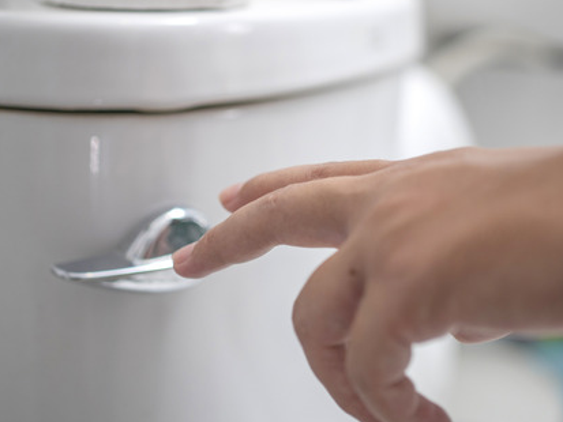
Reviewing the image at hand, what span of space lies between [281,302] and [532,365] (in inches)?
25.6

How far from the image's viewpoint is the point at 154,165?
362 mm

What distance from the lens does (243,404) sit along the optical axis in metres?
0.42

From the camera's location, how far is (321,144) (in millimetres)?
429

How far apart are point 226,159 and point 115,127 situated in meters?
0.05

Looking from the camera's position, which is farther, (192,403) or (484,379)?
(484,379)

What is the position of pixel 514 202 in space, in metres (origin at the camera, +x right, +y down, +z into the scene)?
(0.07, 0.00, 0.23)

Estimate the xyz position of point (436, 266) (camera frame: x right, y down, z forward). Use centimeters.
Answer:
(4, 2, 24)

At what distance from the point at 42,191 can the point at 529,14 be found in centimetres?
73

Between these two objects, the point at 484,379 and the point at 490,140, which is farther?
the point at 490,140

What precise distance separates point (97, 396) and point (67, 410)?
2 centimetres

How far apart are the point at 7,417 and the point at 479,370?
2.30ft

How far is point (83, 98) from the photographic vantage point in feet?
1.13

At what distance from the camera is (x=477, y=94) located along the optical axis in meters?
1.18

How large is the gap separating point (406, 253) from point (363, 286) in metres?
0.02

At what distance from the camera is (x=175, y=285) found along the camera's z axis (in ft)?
1.18

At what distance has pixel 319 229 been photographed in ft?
0.93

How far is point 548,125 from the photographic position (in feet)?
3.76

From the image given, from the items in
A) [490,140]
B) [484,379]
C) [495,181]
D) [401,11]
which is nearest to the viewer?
[495,181]

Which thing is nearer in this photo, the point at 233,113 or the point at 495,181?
the point at 495,181

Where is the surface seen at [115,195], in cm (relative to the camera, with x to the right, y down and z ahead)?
(-7, -1, 36)

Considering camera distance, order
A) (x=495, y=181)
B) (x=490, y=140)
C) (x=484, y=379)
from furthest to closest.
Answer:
(x=490, y=140)
(x=484, y=379)
(x=495, y=181)

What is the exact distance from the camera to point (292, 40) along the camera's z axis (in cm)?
39
